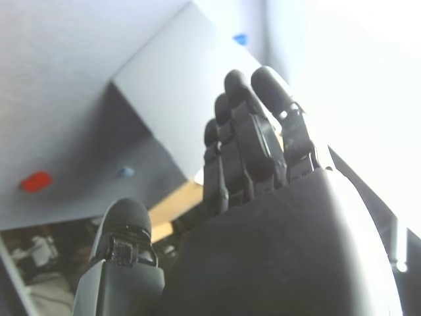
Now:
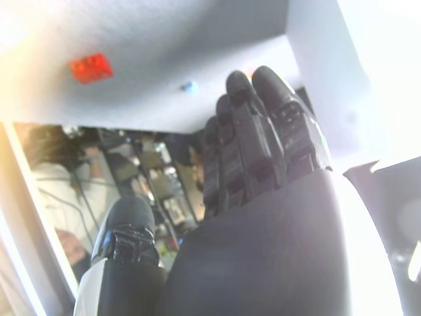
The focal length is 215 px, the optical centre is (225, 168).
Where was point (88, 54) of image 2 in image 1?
[32, 174]
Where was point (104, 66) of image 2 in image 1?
[44, 178]
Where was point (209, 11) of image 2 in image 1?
[101, 129]
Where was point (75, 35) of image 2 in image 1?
[19, 166]
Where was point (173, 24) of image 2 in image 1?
[81, 142]
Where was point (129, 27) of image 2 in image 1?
[52, 152]
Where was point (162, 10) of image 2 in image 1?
[68, 139]
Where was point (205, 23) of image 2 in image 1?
[104, 135]
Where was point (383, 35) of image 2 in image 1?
[162, 123]
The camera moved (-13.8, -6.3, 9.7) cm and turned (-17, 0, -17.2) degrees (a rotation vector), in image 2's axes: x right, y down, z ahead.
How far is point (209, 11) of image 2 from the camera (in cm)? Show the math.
In image 1: (101, 129)
Lens distortion: small
Without the rotation = (101, 129) rotated by (17, 0, 17.2) degrees = (114, 16)
Shift in x = 114 - 209 = -95 px
Pixels from centre = 114 - 225 = -111 px
Depth = (focal length * move right - pixels from centre * move ahead) / shift = (215 * (-13.8) - (-111) * 9.7) / (-95) = (-2967 - (-1076.7)) / (-95) = -1890.3 / (-95) = 19.9 cm
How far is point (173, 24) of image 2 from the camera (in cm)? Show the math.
In image 1: (81, 142)
Lens distortion: small
Without the rotation = (81, 142) rotated by (17, 0, 17.2) degrees = (90, 25)
Shift in x = 90 - 173 = -83 px
Pixels from centre = 90 - 225 = -135 px
Depth = (focal length * move right - pixels from centre * move ahead) / shift = (215 * (-13.8) - (-135) * 9.7) / (-83) = (-2967 - (-1309.5)) / (-83) = -1657.5 / (-83) = 20.0 cm
